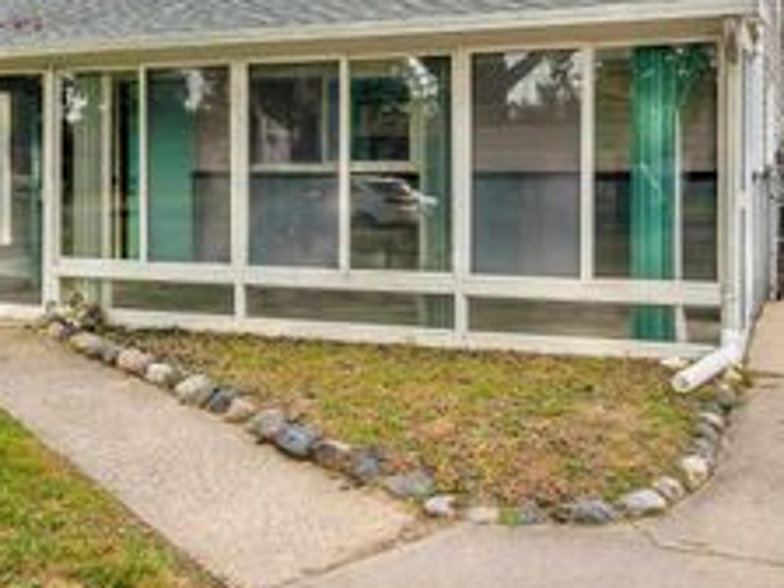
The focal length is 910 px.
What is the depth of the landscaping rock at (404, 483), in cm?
449.6
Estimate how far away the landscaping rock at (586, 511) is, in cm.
416.4
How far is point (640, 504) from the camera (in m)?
4.277
